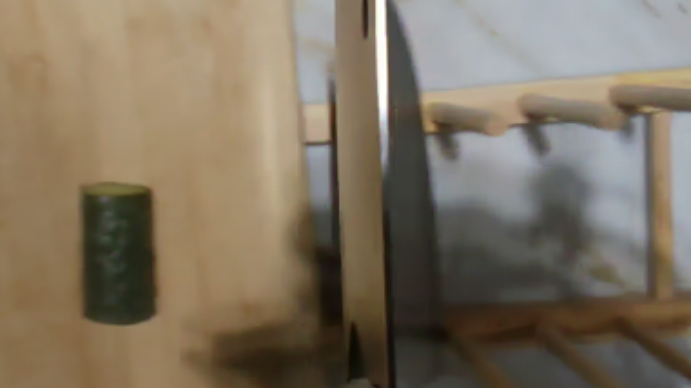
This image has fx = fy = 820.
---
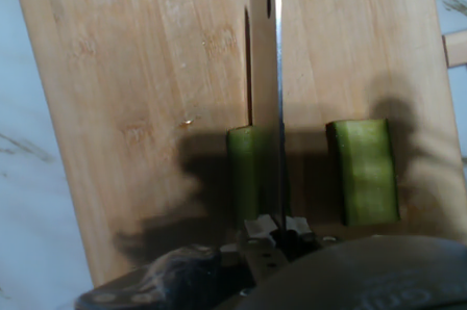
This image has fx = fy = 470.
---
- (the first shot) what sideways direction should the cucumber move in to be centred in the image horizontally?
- Right
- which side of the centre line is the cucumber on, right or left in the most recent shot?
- Right
